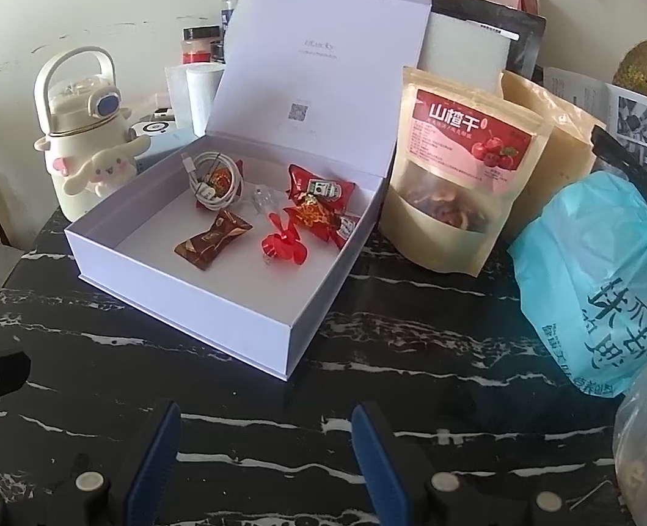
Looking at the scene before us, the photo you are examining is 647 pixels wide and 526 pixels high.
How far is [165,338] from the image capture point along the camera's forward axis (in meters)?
0.266

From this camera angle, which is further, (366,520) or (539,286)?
(539,286)

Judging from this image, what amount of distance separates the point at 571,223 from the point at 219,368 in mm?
301

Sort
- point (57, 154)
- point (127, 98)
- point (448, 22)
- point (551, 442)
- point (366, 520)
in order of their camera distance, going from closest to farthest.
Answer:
point (366, 520) < point (551, 442) < point (57, 154) < point (448, 22) < point (127, 98)

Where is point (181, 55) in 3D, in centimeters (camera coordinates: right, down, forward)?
(-22.5, -36.5, 54.3)

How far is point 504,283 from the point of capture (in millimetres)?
369

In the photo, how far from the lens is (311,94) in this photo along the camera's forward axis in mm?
382

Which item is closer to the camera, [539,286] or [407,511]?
[407,511]

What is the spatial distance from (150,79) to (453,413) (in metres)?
0.670

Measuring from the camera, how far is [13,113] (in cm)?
54.6

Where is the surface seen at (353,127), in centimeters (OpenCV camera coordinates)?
(3.4, -14.1, 37.5)

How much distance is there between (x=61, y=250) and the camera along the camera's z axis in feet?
1.065

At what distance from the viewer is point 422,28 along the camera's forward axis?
345mm

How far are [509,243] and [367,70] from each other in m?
0.249

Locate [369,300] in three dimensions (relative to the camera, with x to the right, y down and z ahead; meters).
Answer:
(0.040, 0.032, 0.324)

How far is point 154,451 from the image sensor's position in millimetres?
78

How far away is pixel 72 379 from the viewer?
0.224 meters

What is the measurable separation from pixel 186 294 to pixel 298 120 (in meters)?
0.240

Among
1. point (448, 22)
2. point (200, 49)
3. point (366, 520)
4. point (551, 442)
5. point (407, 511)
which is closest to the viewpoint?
point (407, 511)

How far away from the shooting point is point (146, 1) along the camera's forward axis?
1.539ft

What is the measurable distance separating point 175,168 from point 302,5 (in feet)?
0.824

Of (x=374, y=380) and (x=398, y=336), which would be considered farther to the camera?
(x=398, y=336)

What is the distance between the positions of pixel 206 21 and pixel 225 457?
24.47 inches
